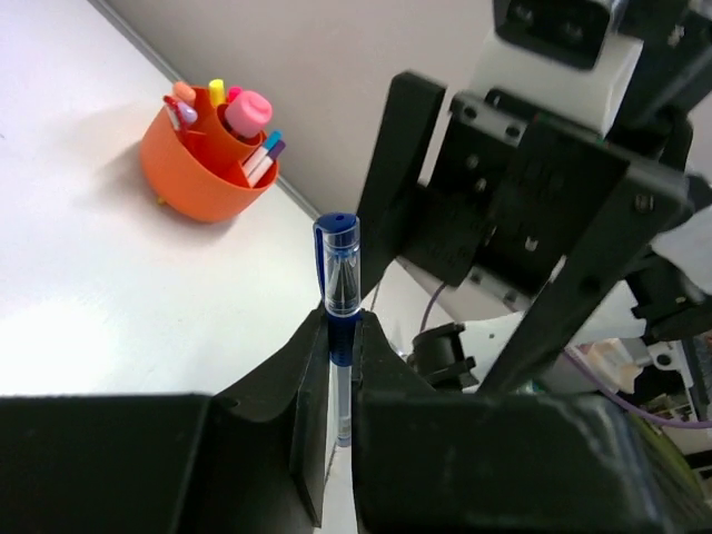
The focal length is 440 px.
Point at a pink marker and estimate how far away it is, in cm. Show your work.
Location: (248, 114)
Edge pixels: (231, 130), (264, 98)
Span in pixels = sqrt((264 - 231)**2 + (130 - 98)**2) = 46 px
Actual span ~ 5.1 cm
Distance = focal length * actual span / span in pixels = 440 * 5.1 / 46 = 48.8 cm
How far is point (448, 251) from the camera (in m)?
0.222
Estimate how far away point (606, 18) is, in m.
0.137
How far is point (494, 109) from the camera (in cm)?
18.3
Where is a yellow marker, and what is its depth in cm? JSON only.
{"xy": [216, 88], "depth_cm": 51.4}
